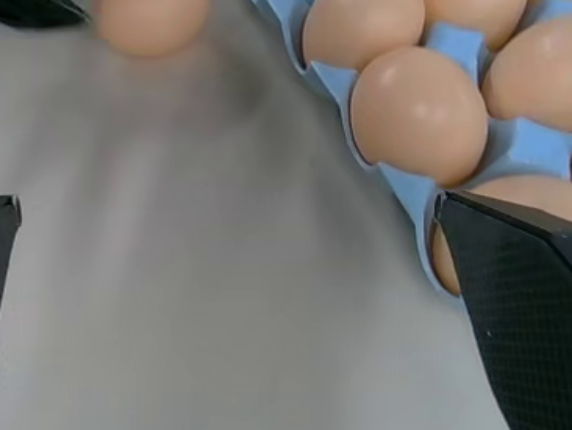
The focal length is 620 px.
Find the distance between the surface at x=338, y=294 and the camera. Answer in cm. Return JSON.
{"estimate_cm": 21.3}
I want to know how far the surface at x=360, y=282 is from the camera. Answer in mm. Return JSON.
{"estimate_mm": 217}
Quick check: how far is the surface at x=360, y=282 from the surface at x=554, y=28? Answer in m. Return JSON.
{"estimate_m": 0.106}
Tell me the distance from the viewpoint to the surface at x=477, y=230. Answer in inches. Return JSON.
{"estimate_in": 3.8}
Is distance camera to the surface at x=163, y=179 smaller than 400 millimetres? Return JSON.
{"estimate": true}
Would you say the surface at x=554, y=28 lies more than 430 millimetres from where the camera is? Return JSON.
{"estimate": false}
